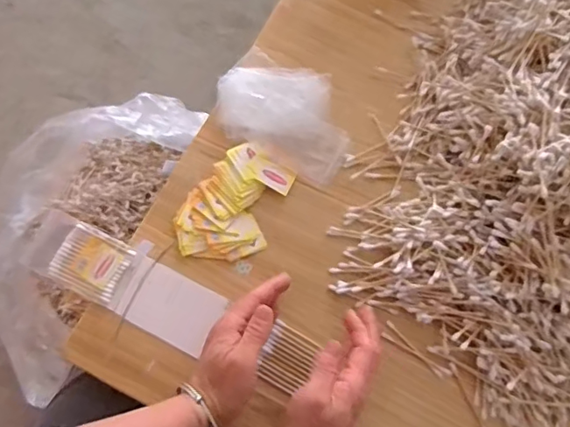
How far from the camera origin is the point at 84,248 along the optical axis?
0.51 meters

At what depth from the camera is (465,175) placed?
1.788 ft

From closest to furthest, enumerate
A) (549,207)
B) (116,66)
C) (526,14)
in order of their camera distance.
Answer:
(549,207), (526,14), (116,66)

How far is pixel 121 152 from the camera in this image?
957mm

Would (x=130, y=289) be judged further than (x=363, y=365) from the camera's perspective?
Yes

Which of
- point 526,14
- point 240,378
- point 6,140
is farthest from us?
point 6,140

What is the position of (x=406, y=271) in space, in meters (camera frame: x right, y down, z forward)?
(0.110, 0.053, 0.506)

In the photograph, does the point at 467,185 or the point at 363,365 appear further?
the point at 467,185

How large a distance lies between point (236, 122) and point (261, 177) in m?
0.07

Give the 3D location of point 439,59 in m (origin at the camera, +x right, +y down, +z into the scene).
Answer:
(0.170, -0.173, 0.617)

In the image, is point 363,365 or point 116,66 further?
point 116,66

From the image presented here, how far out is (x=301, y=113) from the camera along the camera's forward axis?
0.57 meters

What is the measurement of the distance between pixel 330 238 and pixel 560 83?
26.2cm

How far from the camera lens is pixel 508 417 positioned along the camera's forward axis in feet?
1.62

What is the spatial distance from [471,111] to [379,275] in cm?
19.1

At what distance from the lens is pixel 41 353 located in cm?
85.4

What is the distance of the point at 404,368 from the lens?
1.673 feet

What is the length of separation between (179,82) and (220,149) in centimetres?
70.5

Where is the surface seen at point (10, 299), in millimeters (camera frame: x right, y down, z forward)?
(-450, 141, 847)

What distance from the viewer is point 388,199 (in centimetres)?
55.9

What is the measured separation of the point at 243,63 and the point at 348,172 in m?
0.17

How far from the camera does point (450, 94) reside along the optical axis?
57.6 centimetres

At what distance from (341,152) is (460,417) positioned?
27.3cm
